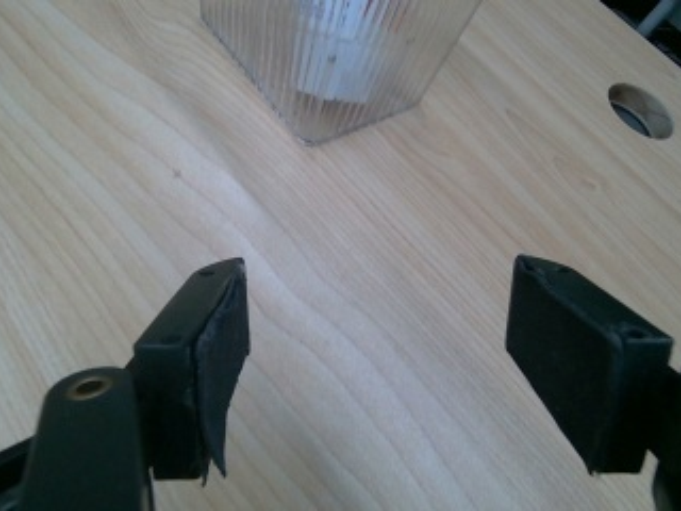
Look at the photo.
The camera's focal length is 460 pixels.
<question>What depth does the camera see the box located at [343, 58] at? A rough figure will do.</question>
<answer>7 inches</answer>
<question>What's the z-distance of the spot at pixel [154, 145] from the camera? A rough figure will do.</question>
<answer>8 inches</answer>
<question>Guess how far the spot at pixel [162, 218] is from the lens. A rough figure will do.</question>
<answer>7 inches</answer>
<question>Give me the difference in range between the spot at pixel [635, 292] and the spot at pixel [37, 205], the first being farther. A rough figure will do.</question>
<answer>2 inches</answer>
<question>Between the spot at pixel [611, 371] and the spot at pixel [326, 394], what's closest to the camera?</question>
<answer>the spot at pixel [611, 371]</answer>
